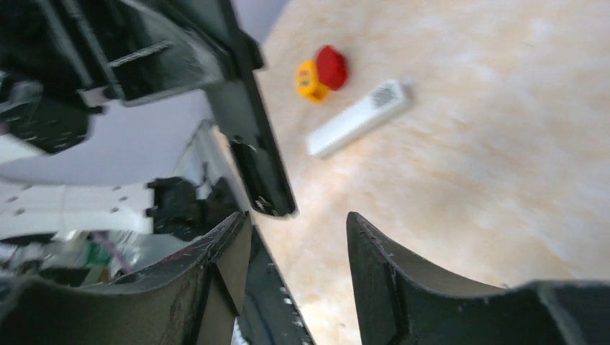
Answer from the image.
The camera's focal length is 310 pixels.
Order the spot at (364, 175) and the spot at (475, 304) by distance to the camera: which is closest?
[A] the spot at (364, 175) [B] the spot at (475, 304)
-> B
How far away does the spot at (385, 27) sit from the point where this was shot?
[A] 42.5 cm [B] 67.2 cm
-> A
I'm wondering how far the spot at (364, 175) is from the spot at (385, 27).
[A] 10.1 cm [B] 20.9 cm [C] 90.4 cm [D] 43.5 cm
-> B
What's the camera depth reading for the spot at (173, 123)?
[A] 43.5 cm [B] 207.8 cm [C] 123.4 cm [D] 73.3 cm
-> D
